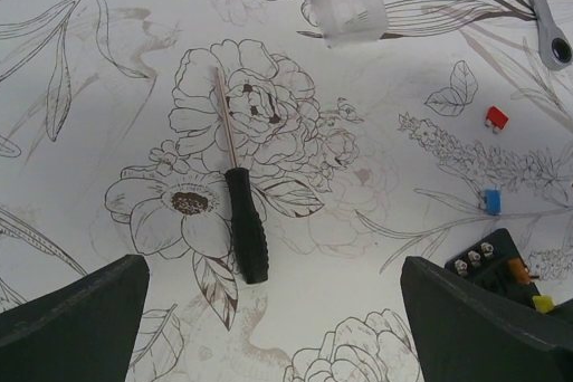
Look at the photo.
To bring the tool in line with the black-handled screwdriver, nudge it left.
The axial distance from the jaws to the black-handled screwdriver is 8.5 cm.
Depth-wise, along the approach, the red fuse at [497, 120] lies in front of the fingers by 21.9 cm.
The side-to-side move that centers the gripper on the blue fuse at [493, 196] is 18.3 cm right.
